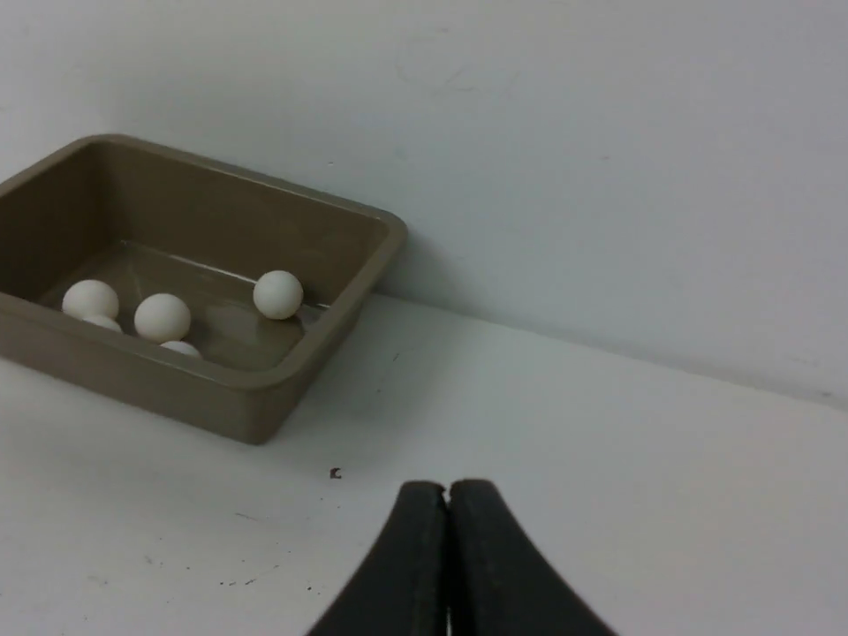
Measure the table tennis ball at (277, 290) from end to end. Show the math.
Physical size ≈ 3.9 cm
Endpoints: (277, 270), (277, 319)
Apparent size = 319 − 270 = 49 px
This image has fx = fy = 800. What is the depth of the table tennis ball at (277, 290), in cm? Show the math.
Distance = focal length × physical size ÷ apparent size = 800 × 3.9 ÷ 49 = 63.7 cm
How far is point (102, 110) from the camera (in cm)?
68.9
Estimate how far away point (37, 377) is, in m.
0.591
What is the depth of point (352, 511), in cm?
51.9
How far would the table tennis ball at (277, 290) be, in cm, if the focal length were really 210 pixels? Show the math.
Distance = focal length × physical size ÷ apparent size = 210 × 3.9 ÷ 49 = 16.7 cm
